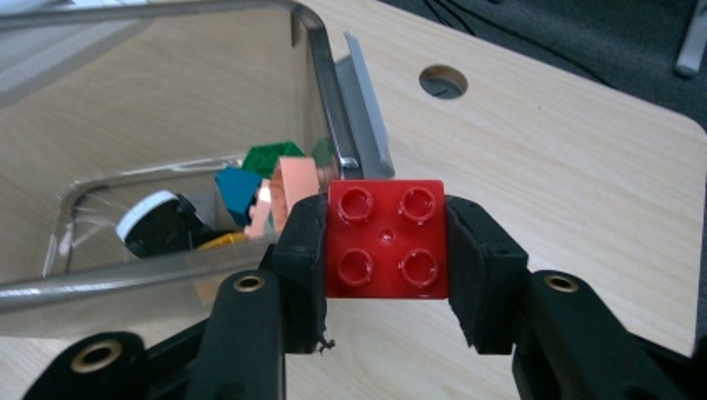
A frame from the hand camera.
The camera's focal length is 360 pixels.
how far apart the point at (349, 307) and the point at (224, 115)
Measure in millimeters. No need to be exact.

171 mm

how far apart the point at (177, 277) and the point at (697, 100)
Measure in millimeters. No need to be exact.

1767 mm

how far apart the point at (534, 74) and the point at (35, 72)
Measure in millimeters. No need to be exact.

419 mm

